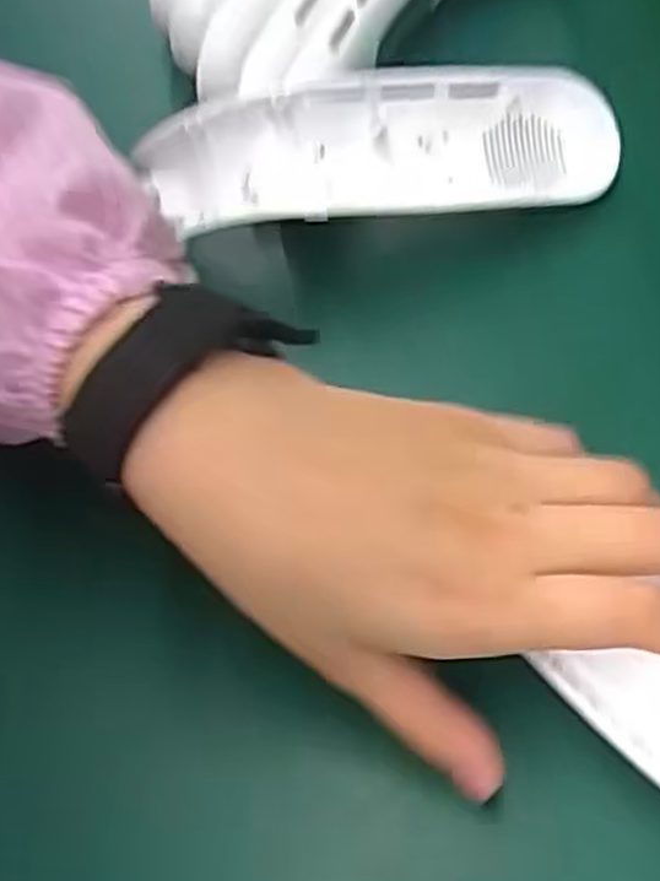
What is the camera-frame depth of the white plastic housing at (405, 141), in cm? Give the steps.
Opposite edges: (131, 162), (618, 123)
Real span parallel to the image plane ~ 19.4 cm
Span in pixels = sqrt((618 - 131)**2 + (162 - 123)**2) = 489 px
Focal length ~ 930 px
Depth = focal length * real span / span in pixels = 930 * 19.4 / 489 = 36.9 cm
